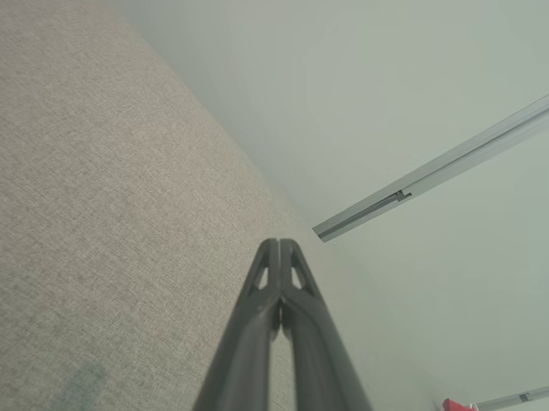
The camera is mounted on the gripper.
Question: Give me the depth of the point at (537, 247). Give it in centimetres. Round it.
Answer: 78

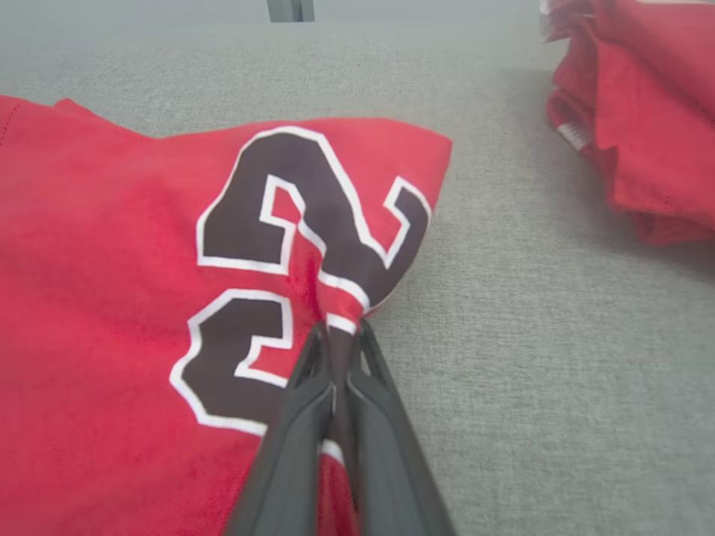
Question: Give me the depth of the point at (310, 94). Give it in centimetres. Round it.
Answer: 23

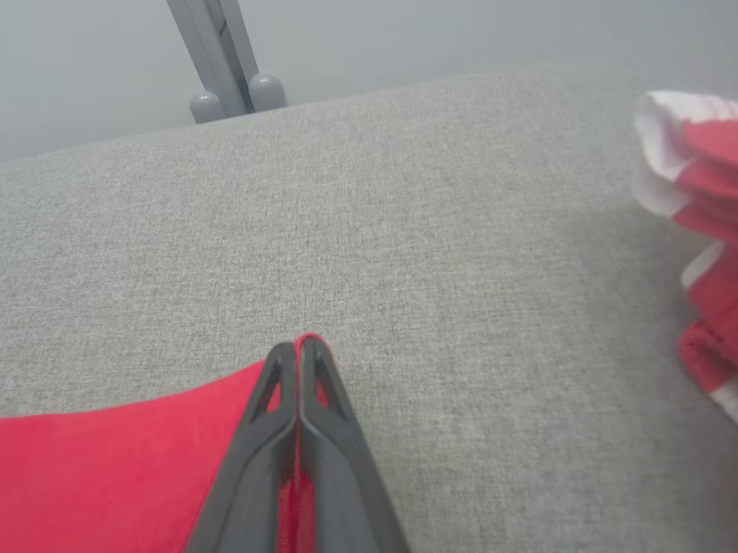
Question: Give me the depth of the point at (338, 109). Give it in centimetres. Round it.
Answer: 24

